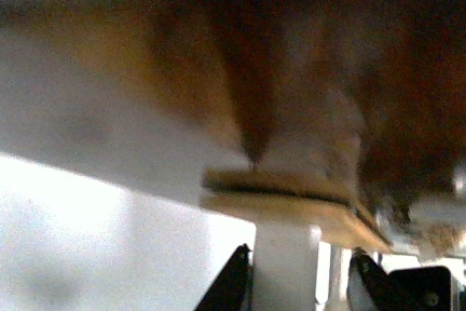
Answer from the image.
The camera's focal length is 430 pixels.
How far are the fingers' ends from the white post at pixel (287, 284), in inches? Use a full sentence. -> The white post at pixel (287, 284) lies roughly 0.7 inches from the fingertips.
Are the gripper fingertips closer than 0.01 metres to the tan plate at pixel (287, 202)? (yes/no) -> no
